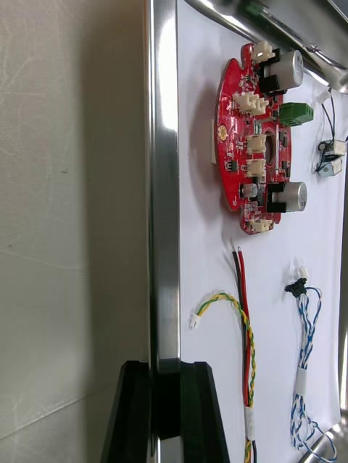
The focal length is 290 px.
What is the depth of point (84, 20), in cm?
9.9
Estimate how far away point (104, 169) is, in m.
0.11
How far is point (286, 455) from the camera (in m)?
0.21
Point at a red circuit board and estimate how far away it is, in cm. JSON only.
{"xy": [231, 129], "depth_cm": 12.5}
